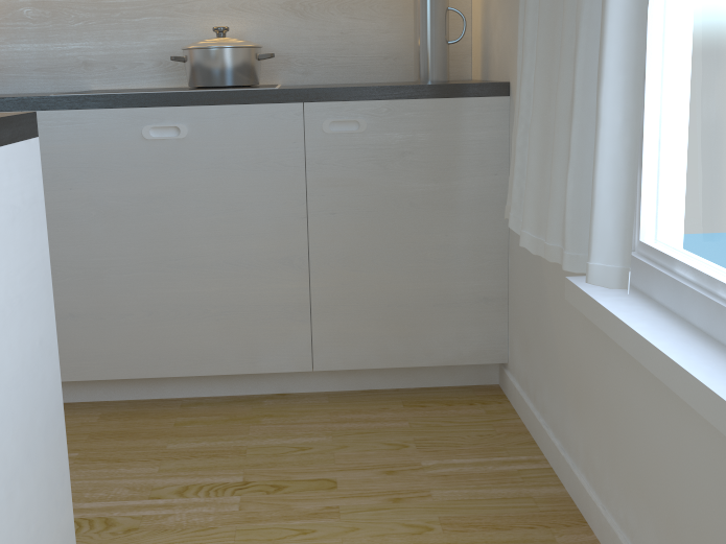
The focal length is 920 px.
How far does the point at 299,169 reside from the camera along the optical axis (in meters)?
2.69

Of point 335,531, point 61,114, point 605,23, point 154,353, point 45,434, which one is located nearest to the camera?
point 45,434

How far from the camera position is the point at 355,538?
2023mm

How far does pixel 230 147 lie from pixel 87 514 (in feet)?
3.57

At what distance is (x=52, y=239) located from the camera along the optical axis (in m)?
2.68

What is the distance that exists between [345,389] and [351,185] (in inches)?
26.3

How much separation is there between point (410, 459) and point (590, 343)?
64 cm

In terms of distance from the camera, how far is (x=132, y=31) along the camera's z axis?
123 inches

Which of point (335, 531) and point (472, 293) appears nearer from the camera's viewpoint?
point (335, 531)

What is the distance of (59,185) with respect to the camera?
104 inches

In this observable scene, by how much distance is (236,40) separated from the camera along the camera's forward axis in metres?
2.95

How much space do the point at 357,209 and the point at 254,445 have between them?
74cm

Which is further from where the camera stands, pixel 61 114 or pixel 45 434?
pixel 61 114

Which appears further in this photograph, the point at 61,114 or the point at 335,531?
the point at 61,114

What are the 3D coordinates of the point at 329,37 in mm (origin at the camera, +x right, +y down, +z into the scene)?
(-116, -814, 3183)

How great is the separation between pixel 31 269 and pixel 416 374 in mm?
1722

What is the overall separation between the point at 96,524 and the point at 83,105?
118 centimetres

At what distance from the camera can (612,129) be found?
1597 millimetres

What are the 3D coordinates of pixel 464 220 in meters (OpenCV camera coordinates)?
(0.30, -0.15, 2.75)

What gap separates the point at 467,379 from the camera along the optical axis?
2.96 meters

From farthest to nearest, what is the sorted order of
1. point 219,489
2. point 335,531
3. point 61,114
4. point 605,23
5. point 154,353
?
1. point 154,353
2. point 61,114
3. point 219,489
4. point 335,531
5. point 605,23

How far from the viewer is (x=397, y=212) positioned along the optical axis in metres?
2.73

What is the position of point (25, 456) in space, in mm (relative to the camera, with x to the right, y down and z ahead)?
(-489, 268, 1332)
